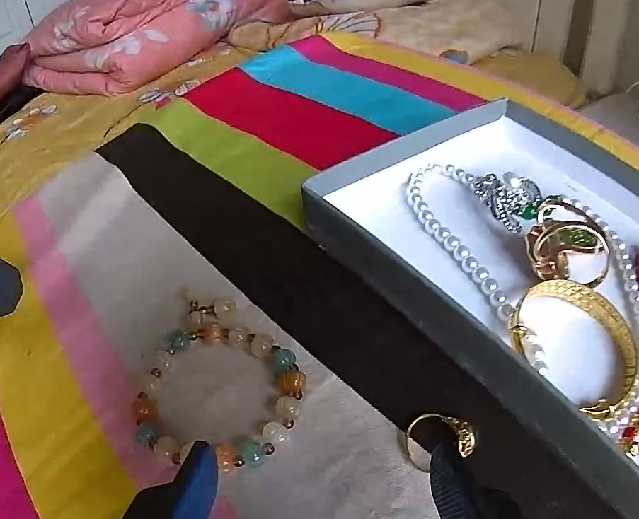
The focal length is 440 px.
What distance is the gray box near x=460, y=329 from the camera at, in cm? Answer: 14.5 cm
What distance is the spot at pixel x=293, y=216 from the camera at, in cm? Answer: 23.1 cm
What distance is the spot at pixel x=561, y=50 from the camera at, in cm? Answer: 82.6 cm
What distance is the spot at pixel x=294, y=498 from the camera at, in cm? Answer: 12.8 cm
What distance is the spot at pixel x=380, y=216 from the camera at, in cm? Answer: 21.8 cm
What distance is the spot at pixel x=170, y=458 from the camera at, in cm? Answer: 14.1 cm
